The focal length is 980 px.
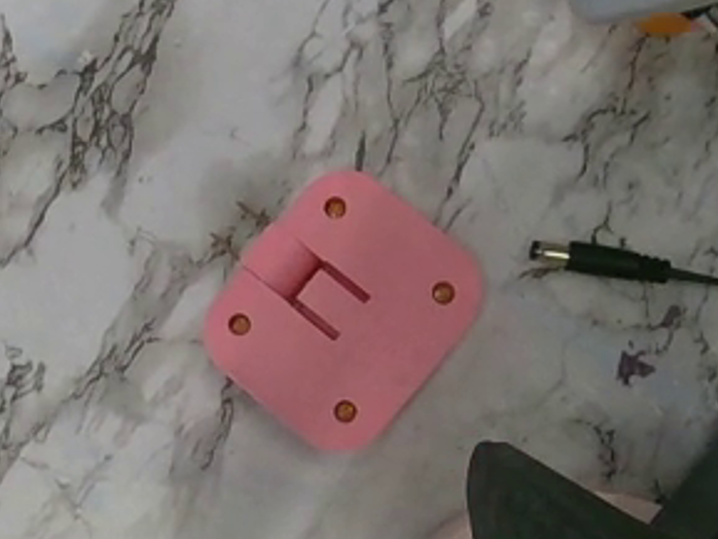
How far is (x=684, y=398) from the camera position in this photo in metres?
0.27

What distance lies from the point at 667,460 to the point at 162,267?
0.15 meters

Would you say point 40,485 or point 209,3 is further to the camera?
point 209,3

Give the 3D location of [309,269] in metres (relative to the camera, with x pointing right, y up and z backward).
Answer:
(-0.014, 0.000, -0.261)

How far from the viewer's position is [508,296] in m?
0.27

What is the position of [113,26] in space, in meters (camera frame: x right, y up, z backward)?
(-0.075, 0.074, -0.295)

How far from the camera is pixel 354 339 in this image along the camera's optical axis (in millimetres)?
256

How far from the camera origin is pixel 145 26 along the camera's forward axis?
0.966 feet

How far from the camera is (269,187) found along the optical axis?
283mm

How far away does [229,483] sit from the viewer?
0.27 m

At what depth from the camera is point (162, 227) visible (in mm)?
283

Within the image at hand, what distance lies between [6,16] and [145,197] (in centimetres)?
7.6

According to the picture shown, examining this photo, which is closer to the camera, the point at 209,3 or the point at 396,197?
the point at 396,197

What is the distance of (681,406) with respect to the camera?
0.27 meters

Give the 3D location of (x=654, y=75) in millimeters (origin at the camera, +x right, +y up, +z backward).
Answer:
(80, 52, -284)

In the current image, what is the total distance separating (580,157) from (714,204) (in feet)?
0.12

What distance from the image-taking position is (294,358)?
0.837 feet

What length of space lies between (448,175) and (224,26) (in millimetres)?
80

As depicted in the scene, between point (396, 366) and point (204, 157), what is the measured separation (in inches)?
3.36

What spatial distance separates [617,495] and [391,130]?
0.382ft
